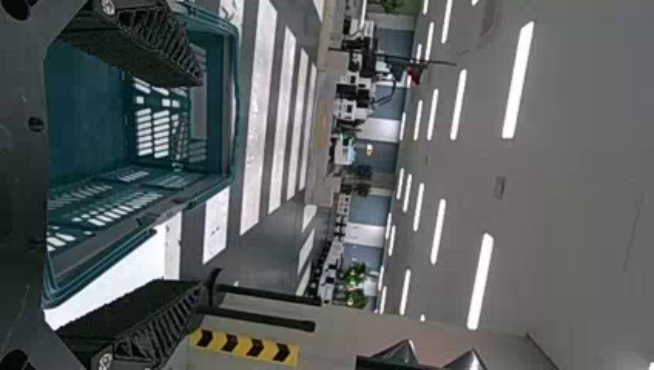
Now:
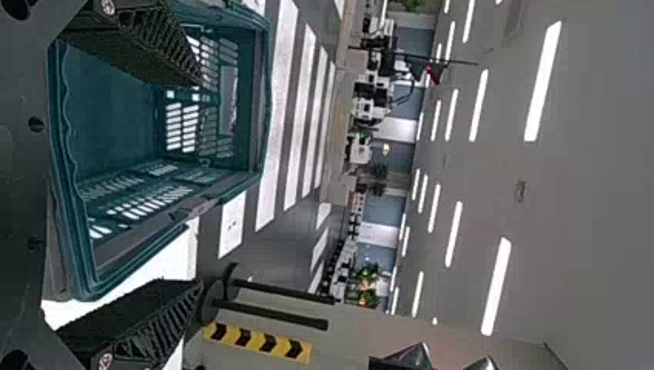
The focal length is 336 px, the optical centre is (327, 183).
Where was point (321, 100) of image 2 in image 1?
[303, 103]
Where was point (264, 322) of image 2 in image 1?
[251, 327]
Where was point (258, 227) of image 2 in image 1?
[242, 231]
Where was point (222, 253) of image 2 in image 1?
[207, 258]
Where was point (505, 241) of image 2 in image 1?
[487, 236]
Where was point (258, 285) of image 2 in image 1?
[244, 290]
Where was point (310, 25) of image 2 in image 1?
[290, 27]
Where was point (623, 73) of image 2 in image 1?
[592, 71]
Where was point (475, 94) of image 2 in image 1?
[455, 94]
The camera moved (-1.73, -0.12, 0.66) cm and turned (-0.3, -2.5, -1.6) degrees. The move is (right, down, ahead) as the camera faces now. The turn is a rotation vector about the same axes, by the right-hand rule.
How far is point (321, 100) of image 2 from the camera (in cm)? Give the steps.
In image 1: (303, 103)
Lens distortion: small
Corrected for the turn = (303, 103) rotated by (0.3, 2.5, 1.6) degrees = (320, 101)
Disparity in x = 320 - 321 = -1 px, too small to triangulate
Depth by eye ≈ 541.7 cm
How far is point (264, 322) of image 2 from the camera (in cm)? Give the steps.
In image 1: (251, 327)
Lens distortion: small
Corrected for the turn = (251, 327) rotated by (0.3, 2.5, 1.6) degrees = (263, 322)
Disparity in x = 263 - 264 = -1 px, too small to triangulate
Depth by eye ≈ 255.5 cm
